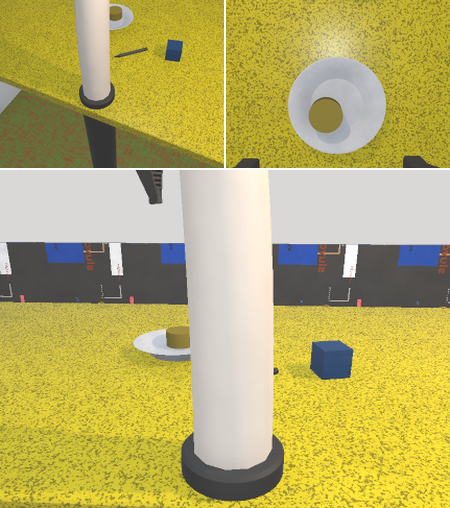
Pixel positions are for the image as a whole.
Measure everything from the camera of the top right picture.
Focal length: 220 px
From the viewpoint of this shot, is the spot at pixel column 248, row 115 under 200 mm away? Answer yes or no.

No.

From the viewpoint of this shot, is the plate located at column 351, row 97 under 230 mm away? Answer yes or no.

No.

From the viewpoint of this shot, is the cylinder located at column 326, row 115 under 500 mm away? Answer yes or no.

Yes.

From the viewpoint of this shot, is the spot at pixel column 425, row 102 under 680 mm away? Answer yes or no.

Yes.

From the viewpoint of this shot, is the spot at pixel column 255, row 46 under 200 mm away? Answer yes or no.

No.

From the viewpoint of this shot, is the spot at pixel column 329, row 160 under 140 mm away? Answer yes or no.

No.

